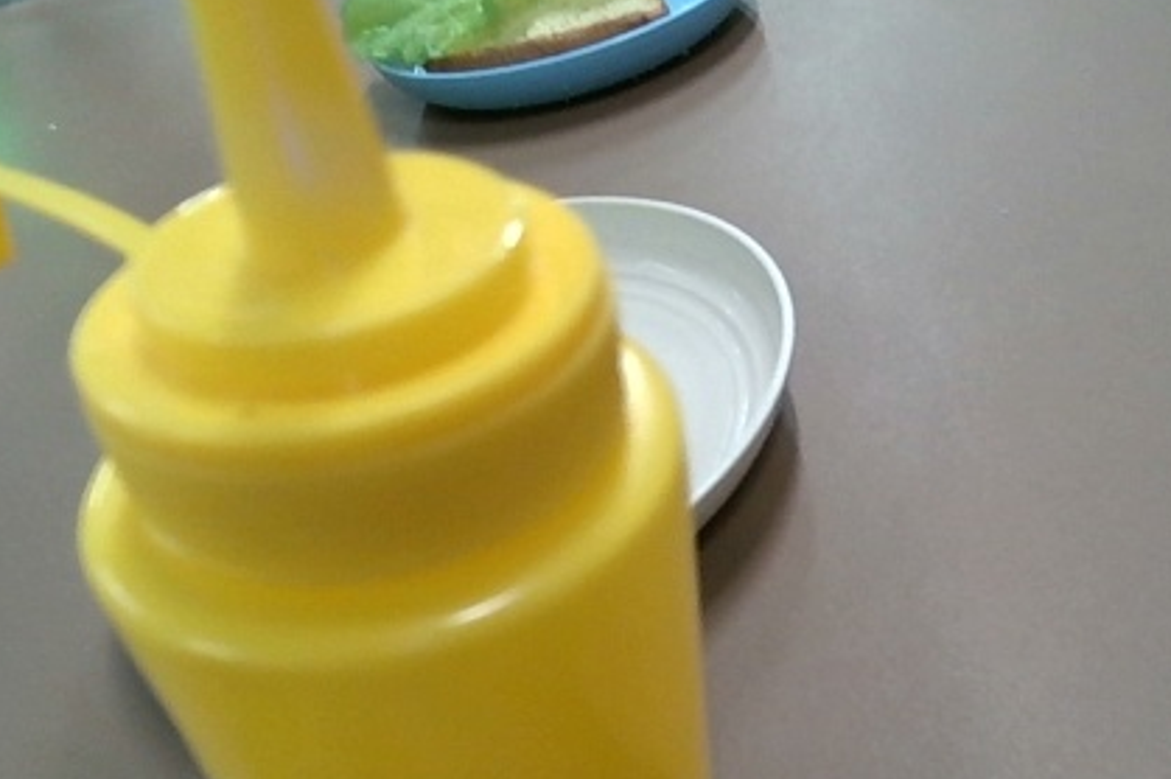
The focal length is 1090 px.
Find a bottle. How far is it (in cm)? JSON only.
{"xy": [424, 704], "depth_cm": 7.6}
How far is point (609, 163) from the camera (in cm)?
43.8
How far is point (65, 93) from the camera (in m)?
0.68
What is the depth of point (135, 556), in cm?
7.5
